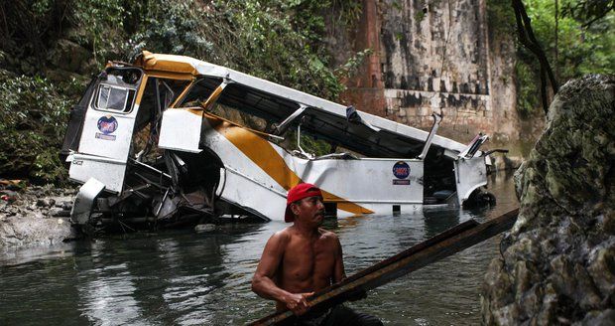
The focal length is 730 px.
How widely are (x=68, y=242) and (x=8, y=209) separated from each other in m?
1.02

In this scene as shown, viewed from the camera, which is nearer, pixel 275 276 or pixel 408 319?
pixel 275 276

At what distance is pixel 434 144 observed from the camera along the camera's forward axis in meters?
12.9

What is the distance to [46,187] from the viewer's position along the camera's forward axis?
12562 mm

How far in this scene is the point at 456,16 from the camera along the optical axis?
28.8m

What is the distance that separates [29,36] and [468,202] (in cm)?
940

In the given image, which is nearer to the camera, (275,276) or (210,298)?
(275,276)

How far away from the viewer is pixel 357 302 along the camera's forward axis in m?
5.72

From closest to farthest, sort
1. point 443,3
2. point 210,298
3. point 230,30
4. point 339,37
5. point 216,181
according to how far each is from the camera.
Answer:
1. point 210,298
2. point 216,181
3. point 230,30
4. point 339,37
5. point 443,3

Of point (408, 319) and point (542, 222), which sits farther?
point (408, 319)

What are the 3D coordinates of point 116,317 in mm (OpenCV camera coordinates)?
(-1441, 1164, 5539)

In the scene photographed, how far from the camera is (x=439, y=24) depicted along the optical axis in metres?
28.0

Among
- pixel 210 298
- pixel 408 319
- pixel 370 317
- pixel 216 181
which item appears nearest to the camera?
pixel 370 317

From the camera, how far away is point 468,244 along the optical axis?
12.0 ft

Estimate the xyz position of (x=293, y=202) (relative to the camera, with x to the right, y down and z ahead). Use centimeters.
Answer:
(-8, 22, 416)

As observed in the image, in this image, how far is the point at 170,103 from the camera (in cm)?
1134

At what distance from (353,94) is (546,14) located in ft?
45.5

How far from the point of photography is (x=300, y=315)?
367 cm

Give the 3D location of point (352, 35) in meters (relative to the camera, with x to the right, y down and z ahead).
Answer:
(1.47, -4.15, 23.92)

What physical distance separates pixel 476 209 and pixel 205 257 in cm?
625

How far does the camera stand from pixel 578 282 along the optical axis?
2826 mm

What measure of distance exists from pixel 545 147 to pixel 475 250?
473 centimetres

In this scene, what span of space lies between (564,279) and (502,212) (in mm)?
9718
